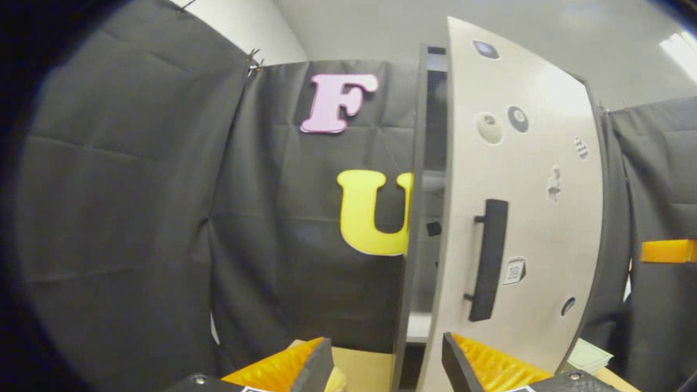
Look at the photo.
Query: Is pixel <390, 180> or the black handle at <487, 259> the nearer one?
A: the black handle at <487, 259>
B: pixel <390, 180>
Result: A
Query: How far from the camera would you say pixel <313, 126> is?
A: 31.4 centimeters
B: 171.4 centimeters
C: 97.3 centimeters
D: 55.3 centimeters
Result: C
Query: How far does pixel <352, 248> lie from the point of view of this shot?
A: 209.4 centimeters
B: 133.7 centimeters
C: 328.2 centimeters
D: 85.3 centimeters
Result: D
Query: please estimate depth for pixel <277, 296>
A: 46.7 centimeters
B: 168.8 centimeters
C: 88.8 centimeters
D: 321.1 centimeters
Result: C
Query: please estimate depth for pixel <313, 147>
A: 95.2 centimeters
B: 153.9 centimeters
Result: A
Query: Depth estimate for pixel <281, 262>, please.
A: 89.7 centimeters
B: 48.9 centimeters
Result: A
Query: Checking: how far is pixel <379, 247> from my camera right now?
A: 82.8 centimeters
B: 38.6 centimeters
Result: A
